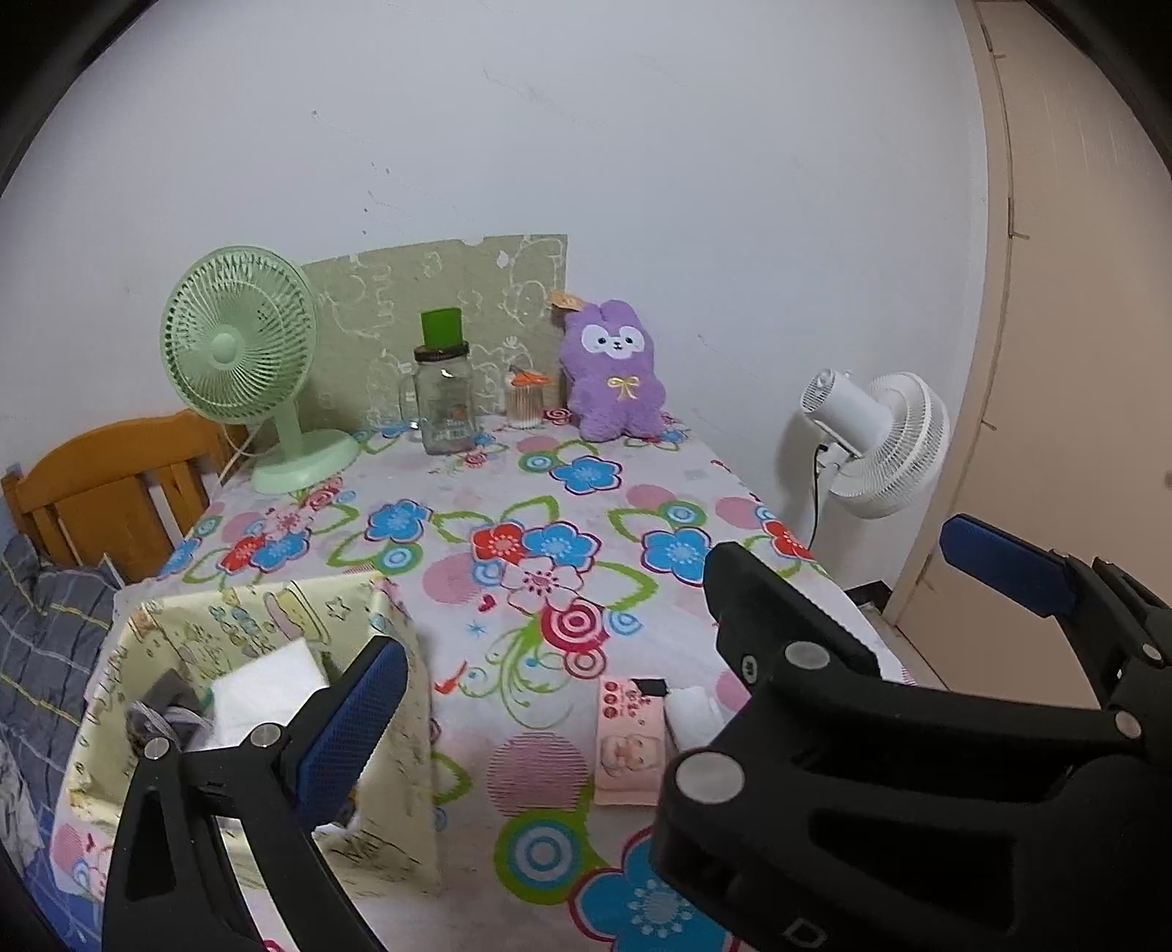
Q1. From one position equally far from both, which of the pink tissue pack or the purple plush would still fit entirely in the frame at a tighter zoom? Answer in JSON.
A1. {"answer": "the pink tissue pack"}

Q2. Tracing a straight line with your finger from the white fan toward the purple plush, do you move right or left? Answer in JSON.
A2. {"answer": "left"}

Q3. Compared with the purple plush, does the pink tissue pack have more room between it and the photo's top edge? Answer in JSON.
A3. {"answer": "yes"}

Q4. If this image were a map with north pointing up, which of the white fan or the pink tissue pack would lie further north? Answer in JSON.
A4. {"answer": "the white fan"}

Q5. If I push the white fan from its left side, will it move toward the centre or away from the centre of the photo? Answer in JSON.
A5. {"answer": "away from the centre"}

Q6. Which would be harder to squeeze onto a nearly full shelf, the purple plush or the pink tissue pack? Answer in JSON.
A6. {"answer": "the purple plush"}

